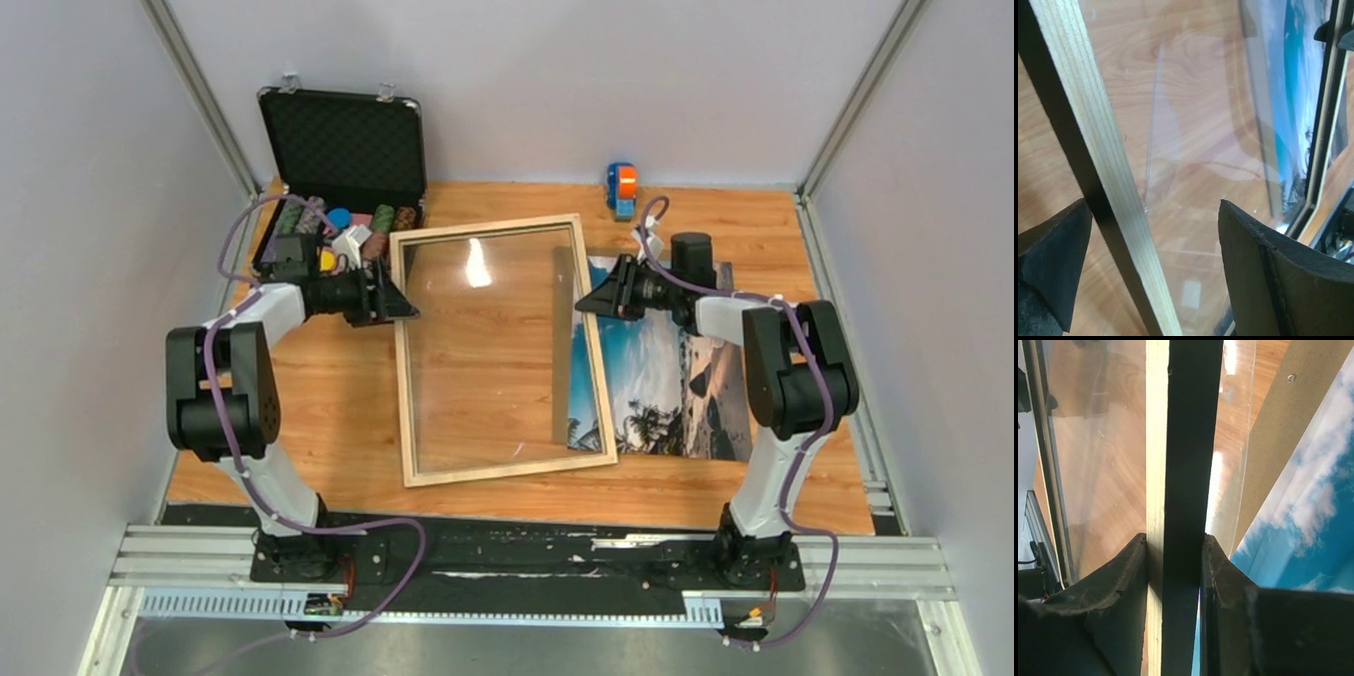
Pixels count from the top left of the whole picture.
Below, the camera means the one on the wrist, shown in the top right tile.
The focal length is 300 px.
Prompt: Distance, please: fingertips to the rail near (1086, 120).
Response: around 6.2cm

